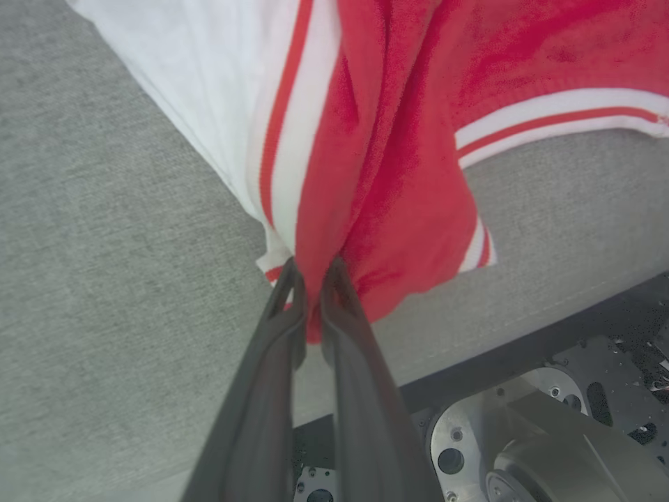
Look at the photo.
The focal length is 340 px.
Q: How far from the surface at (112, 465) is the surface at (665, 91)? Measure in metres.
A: 0.257 m or so.
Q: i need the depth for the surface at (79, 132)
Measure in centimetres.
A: It's about 10.6 cm away.
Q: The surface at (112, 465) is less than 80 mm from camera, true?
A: No.
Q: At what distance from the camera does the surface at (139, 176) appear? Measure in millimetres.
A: It's roughly 110 mm from the lens.
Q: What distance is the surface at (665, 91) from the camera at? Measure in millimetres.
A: Its depth is about 130 mm.
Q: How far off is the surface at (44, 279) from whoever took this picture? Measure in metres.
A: Roughly 0.110 m from the viewpoint.
